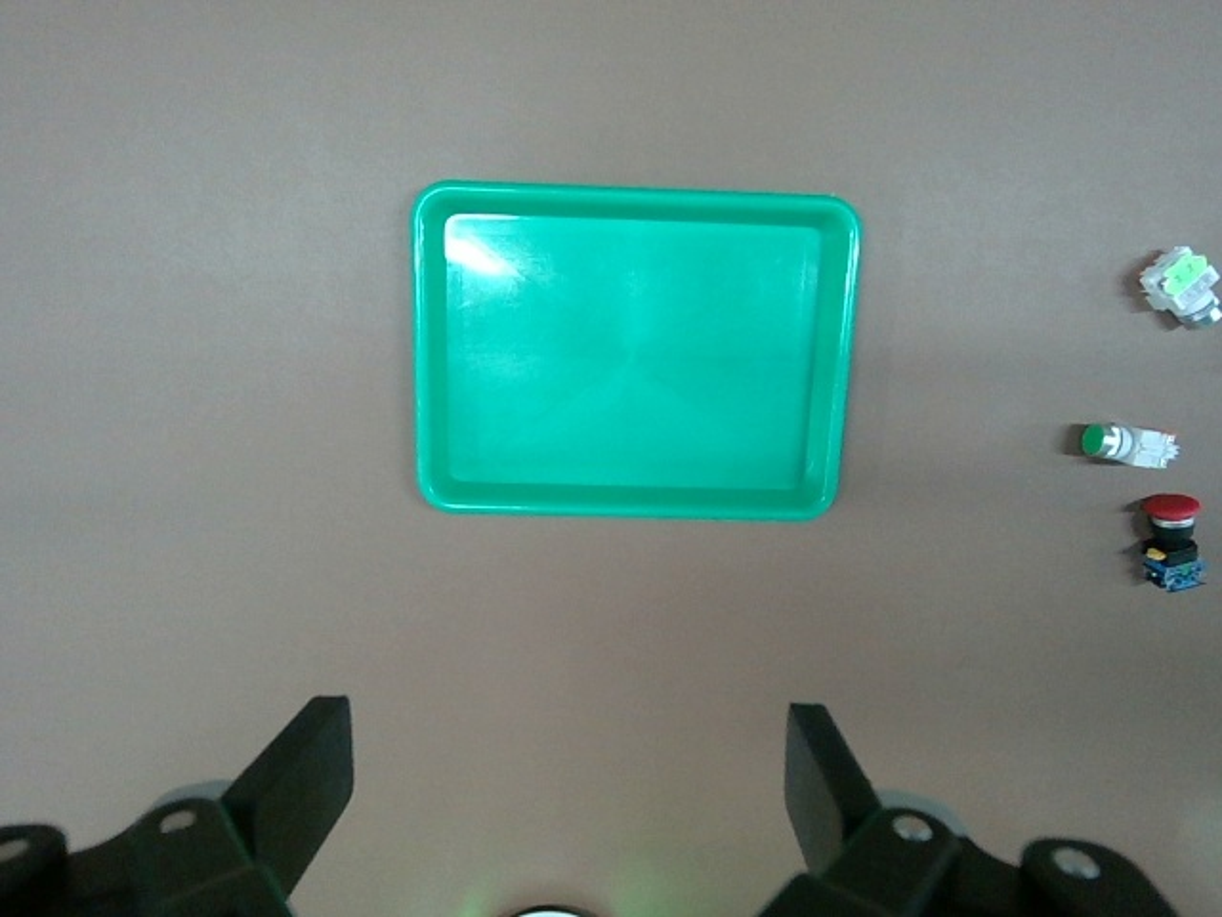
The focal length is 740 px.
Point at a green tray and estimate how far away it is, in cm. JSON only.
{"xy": [634, 352], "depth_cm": 59.3}
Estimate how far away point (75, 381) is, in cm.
57.9
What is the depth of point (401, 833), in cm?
68.3
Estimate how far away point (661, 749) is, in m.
0.674
